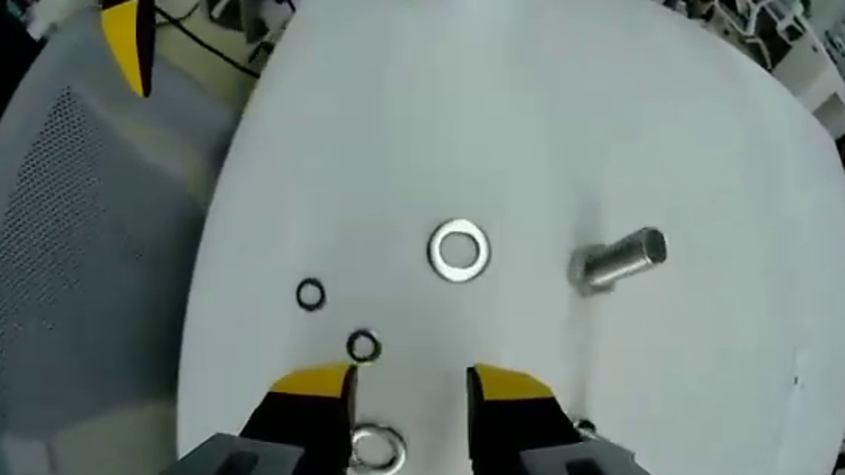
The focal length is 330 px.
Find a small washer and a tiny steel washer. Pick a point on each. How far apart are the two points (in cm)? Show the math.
Small washer: pixel (459, 225), depth ≈ 18.5 cm
Tiny steel washer: pixel (363, 432), depth ≈ 15.3 cm
Offset in the image plane ≈ 12.3 cm
Depth offset = 18.5 − 15.3 = 3.2 cm
Distance = √(offset in the image plane² + depth offset²) = √(12.3² + 3.2²) = 12.7 cm
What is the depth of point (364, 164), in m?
0.201
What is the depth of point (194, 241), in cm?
20.2
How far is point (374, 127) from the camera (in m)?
0.209
